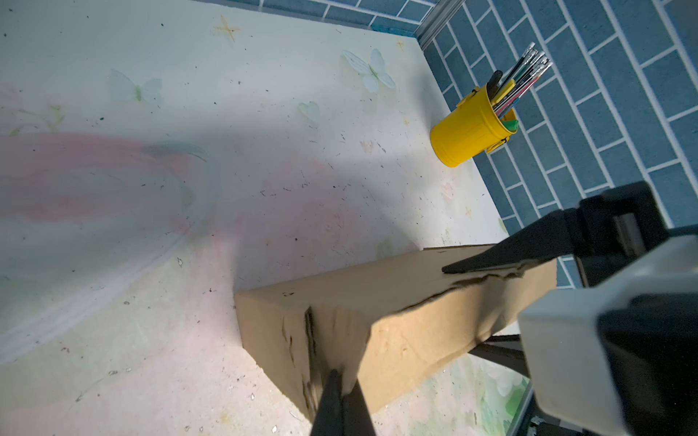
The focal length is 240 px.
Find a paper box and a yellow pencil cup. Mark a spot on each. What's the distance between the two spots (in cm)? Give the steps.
Paper box: at (401, 333), depth: about 11.3 cm
Yellow pencil cup: at (471, 130), depth: about 44.0 cm
Difference in the image plane: about 30.5 cm
Depth difference = 44.0 - 11.3 = 32.7 cm
Distance = sqrt(difference in the image plane^2 + depth difference^2) = sqrt(30.5^2 + 32.7^2) = 44.7 cm
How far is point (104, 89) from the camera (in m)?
0.23
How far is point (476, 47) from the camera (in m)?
0.56
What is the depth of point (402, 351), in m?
0.12
